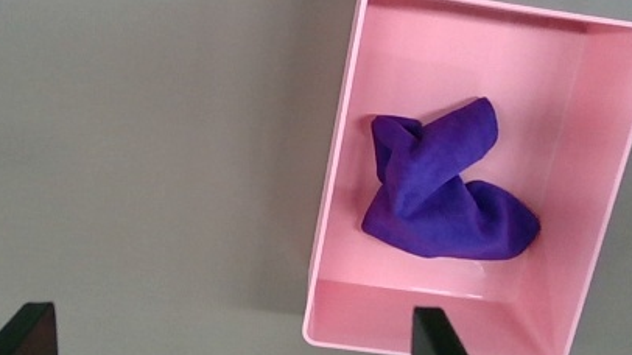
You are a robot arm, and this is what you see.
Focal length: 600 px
Please estimate the fingertips' distance from the cloth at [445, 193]. Use inches.

17

